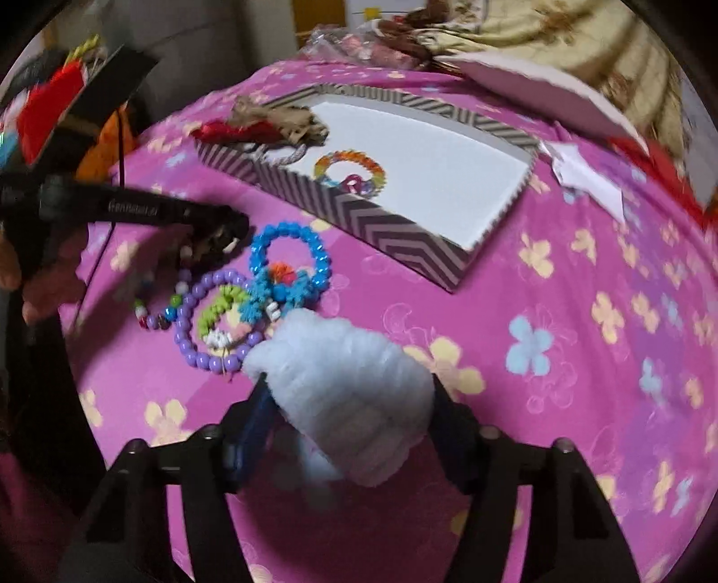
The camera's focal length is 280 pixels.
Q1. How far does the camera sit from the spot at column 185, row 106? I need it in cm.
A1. approximately 87.0 cm

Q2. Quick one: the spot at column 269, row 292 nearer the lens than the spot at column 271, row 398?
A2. no

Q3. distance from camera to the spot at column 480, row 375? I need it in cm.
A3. approximately 12.6 cm

